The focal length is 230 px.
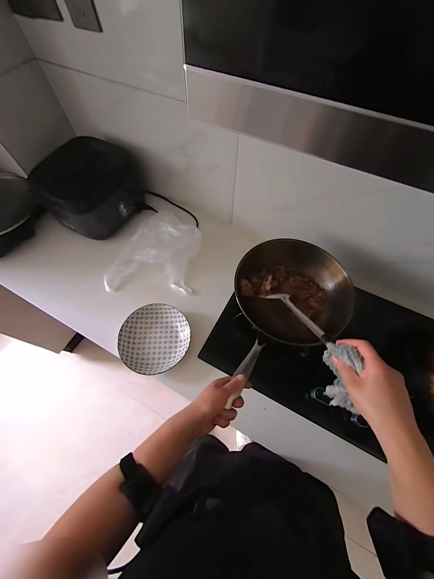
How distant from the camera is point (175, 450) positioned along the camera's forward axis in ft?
1.212

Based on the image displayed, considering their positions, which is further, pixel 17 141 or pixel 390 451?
pixel 17 141

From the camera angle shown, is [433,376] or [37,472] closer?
[433,376]

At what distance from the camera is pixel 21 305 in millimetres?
1070

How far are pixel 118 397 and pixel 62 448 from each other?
1.213 ft

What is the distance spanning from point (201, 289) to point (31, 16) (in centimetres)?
91.4

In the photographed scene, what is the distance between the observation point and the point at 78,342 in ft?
4.821

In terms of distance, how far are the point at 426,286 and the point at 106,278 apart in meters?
0.996

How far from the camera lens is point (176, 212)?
93.1 cm

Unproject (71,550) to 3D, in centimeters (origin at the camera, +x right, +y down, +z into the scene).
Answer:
(-17.0, 30.6, 27.1)

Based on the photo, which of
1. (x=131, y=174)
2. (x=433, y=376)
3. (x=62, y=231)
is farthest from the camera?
(x=62, y=231)

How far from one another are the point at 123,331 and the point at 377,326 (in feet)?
2.657

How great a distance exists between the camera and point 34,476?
4.034ft

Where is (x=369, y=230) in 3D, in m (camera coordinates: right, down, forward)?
(0.496, -0.191, 0.752)

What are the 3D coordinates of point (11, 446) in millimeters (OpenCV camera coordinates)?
(-1136, 869, 1276)

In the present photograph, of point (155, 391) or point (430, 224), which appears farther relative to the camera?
point (155, 391)

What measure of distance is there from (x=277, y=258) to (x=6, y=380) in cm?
182.5

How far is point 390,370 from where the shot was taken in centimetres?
34.1

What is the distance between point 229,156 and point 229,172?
5.2cm

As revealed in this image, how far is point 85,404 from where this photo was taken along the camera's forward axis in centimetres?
138.9

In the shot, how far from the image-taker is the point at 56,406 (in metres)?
1.395

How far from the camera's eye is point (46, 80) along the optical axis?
81.3 cm

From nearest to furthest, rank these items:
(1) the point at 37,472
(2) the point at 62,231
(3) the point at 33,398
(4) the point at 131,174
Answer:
1. (4) the point at 131,174
2. (2) the point at 62,231
3. (1) the point at 37,472
4. (3) the point at 33,398
